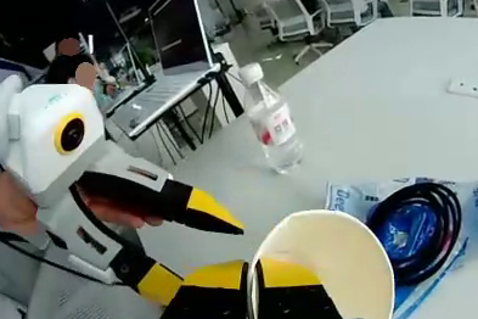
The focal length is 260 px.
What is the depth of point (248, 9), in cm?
513.0
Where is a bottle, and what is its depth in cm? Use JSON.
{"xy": [265, 106], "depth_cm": 33.9}
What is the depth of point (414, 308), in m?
0.157
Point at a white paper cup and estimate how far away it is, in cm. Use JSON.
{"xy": [322, 240], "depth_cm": 11.3}
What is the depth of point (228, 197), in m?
0.413
